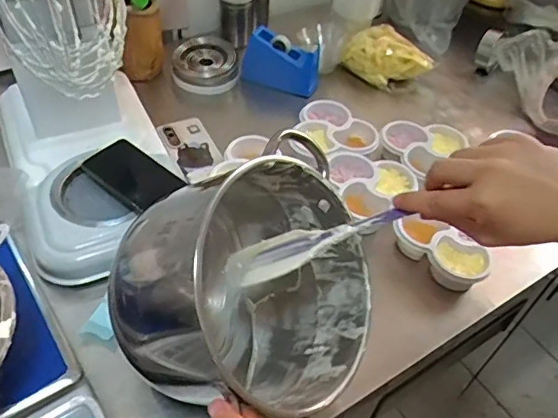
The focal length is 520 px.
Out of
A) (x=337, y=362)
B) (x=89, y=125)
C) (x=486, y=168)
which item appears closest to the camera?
(x=486, y=168)

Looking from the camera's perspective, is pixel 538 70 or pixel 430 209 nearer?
pixel 430 209

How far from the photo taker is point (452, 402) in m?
1.36

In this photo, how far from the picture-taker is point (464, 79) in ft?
3.45

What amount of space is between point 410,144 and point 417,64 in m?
0.25

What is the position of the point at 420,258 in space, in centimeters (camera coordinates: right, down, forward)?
(19.5, 6.9, 72.3)

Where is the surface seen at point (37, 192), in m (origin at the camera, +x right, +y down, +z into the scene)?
(-0.322, -0.022, 0.697)

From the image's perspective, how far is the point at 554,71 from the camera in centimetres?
102.0

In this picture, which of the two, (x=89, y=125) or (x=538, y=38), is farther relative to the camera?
(x=538, y=38)

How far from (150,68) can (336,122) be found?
1.185 ft

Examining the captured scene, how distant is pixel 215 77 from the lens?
3.142 feet

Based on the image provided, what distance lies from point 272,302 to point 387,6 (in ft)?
2.61

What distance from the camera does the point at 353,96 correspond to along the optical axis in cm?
104.8

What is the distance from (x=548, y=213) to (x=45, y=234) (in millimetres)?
572

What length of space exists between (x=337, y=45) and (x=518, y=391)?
105.2 cm

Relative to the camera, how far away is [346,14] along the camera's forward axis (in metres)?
1.02

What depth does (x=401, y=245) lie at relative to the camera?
0.72 meters

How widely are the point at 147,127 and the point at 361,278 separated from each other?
439 millimetres

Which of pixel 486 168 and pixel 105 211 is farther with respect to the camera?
pixel 105 211

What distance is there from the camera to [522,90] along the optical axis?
103.8 cm

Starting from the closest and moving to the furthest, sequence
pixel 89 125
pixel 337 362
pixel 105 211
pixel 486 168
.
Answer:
pixel 486 168
pixel 337 362
pixel 105 211
pixel 89 125

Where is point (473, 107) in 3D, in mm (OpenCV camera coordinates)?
(350, -183, 941)

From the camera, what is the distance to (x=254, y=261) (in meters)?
0.48
